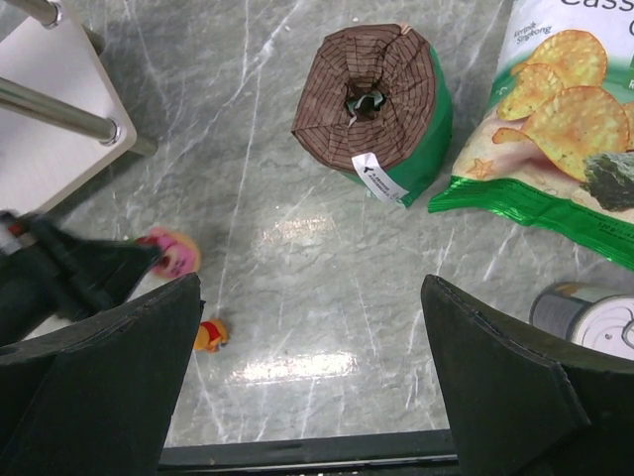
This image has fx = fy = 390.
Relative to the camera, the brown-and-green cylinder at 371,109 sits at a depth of 12.7 inches.
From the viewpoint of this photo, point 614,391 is 2.0 inches away.
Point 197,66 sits 18.1 inches from the camera.
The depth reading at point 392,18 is 16.0 inches.
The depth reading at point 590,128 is 11.0 inches.
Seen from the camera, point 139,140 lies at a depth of 17.2 inches.
